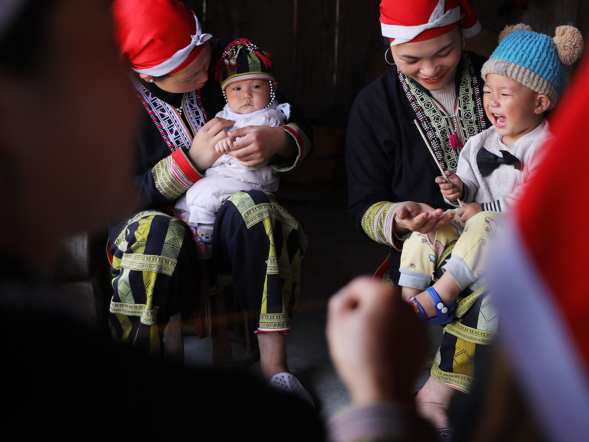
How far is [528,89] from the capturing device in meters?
2.29

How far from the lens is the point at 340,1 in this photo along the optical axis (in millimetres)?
5590

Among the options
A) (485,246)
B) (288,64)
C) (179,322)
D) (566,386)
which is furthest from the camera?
(288,64)

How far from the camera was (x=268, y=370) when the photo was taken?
8.22 ft

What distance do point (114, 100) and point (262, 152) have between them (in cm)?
179

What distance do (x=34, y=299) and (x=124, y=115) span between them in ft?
0.70

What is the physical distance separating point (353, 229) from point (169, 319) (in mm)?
2358

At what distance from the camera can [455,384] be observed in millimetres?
2259

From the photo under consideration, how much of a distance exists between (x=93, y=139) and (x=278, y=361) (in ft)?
6.30

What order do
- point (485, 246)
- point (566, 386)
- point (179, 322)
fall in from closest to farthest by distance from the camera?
point (566, 386)
point (485, 246)
point (179, 322)

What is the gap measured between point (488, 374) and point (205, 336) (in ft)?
7.11

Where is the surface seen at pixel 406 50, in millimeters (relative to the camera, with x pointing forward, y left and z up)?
(2427, -390, 592)

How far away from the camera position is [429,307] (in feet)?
7.27

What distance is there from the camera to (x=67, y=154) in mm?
655

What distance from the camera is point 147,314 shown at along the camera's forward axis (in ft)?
7.73

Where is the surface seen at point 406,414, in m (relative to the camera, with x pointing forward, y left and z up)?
(0.81, -0.13, -0.22)

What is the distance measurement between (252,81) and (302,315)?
3.66ft

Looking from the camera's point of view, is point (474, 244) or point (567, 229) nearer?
point (567, 229)

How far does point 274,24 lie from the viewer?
18.2ft

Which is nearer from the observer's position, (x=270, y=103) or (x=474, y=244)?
(x=474, y=244)

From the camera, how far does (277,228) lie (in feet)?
8.00

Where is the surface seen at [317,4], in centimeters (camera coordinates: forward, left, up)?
(556, -18, 170)

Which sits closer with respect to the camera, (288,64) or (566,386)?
(566,386)
